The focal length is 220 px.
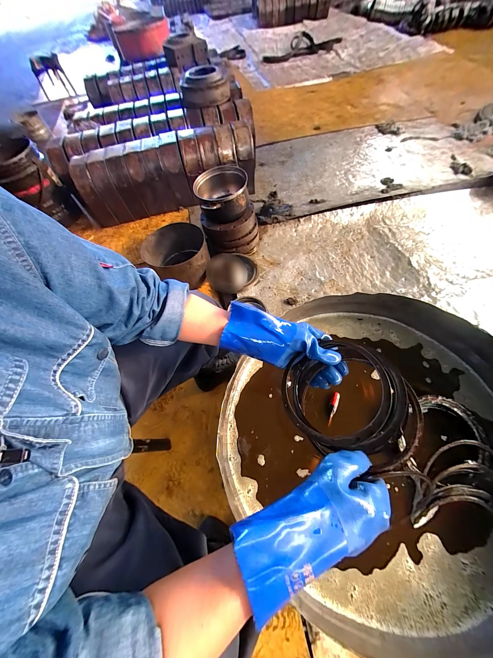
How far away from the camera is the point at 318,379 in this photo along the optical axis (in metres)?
0.371

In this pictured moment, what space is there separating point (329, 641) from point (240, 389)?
0.597 m

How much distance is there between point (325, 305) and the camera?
0.533 m

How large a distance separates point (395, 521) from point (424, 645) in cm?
13.0

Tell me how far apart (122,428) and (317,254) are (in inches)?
39.46

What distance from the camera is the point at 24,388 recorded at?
0.194 m

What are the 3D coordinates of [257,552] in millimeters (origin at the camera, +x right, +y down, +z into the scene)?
(11, 215, 216)

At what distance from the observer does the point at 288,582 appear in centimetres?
21.5

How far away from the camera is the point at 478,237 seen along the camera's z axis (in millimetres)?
1072

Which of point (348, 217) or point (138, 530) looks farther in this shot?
point (348, 217)

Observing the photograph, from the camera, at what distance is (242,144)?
114.8 cm

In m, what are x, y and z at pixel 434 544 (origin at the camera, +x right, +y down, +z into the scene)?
(0.308, 0.351, 0.367)

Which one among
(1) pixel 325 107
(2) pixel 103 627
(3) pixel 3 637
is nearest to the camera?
(3) pixel 3 637

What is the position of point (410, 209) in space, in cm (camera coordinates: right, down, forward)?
(82.9, -60.4, 113.6)

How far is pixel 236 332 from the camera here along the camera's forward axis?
36.1 centimetres

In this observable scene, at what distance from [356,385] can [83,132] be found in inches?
82.67

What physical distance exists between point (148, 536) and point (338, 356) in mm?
396

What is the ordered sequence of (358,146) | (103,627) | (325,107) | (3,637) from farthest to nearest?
(325,107), (358,146), (103,627), (3,637)

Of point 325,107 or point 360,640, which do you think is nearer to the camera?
point 360,640

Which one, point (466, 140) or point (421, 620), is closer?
point (421, 620)

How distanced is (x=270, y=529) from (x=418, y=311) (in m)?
0.501

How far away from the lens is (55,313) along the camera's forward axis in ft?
0.727

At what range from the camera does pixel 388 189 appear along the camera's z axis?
1235 millimetres
